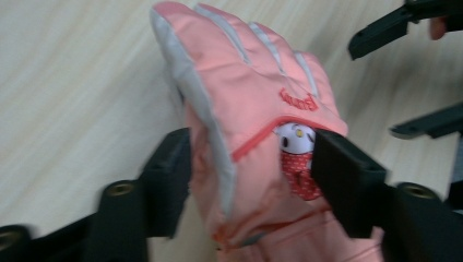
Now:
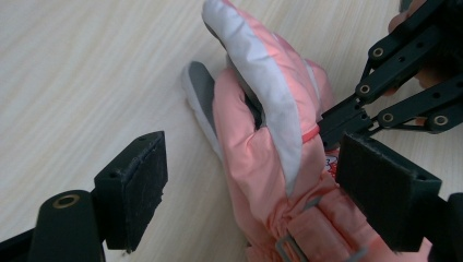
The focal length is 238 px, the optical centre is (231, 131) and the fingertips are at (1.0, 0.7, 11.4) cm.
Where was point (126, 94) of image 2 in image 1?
[100, 88]
